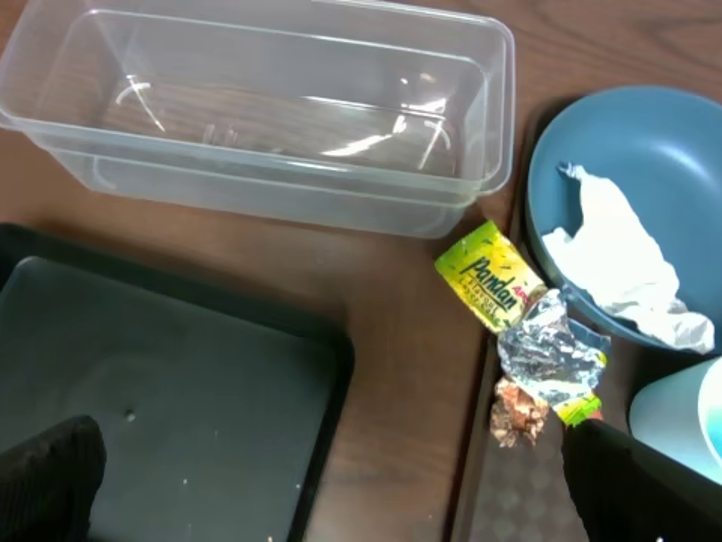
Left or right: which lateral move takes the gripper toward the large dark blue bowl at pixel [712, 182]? right
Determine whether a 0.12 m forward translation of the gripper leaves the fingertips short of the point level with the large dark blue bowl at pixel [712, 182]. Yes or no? yes
